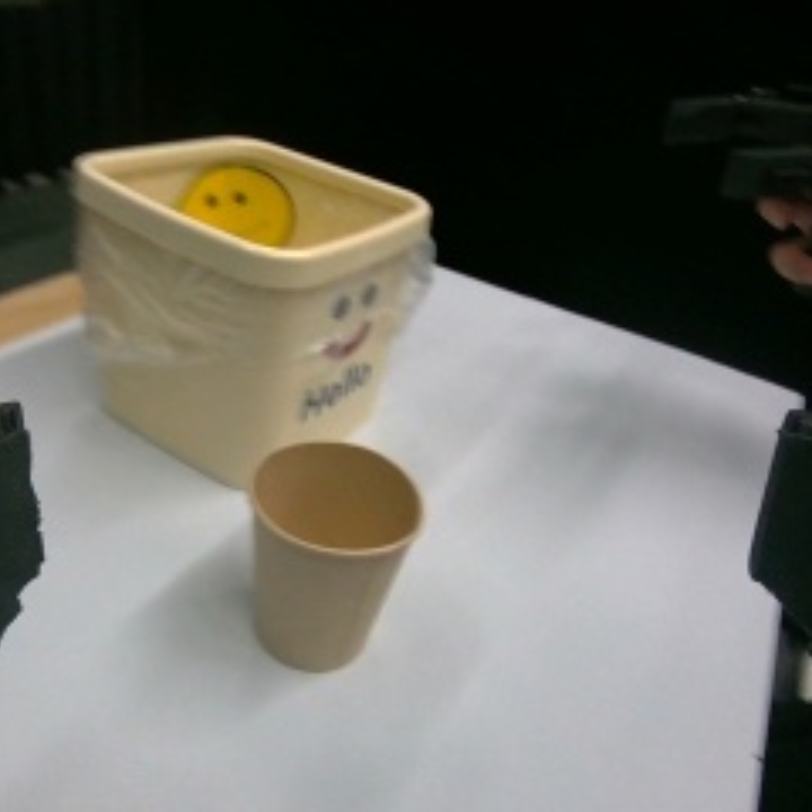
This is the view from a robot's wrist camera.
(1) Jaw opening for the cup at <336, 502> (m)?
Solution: 0.060
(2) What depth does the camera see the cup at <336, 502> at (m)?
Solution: 0.346
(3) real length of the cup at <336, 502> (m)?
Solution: 0.098
